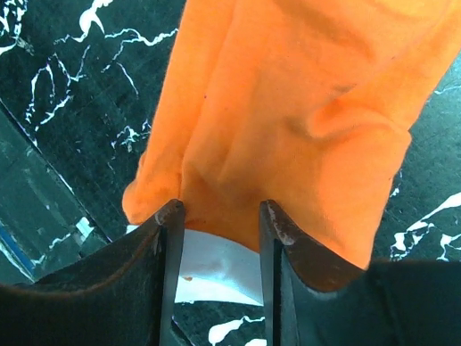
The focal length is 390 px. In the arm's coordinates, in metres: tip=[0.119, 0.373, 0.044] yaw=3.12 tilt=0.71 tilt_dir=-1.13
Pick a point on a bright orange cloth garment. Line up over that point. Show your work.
Bright orange cloth garment: pixel (326, 29)
Going straight down, the gripper lands at: (224, 204)
Offset right in the picture ≈ 0.037 m
Offset up in the picture ≈ 0.065 m
Picture right, in the arm's axes = (cos(yaw), sin(yaw)) = (cos(3.12), sin(3.12)) = (-1.000, 0.022)
Picture up, in the arm's axes = (-sin(yaw), cos(yaw)) = (-0.022, -1.000)
Move = offset right × picture right + offset up × picture up = 0.037 × (-1.000, 0.022) + 0.065 × (-0.022, -1.000) = (-0.038, -0.064) m
New position = tip + move = (0.119, 0.373) + (-0.038, -0.064) = (0.081, 0.309) m
Length of the move = √((-0.038)² + (-0.064)²) = 0.074 m
Lined up before moving (within 0.02 m)? 0.074 ≥ 0.02, so no
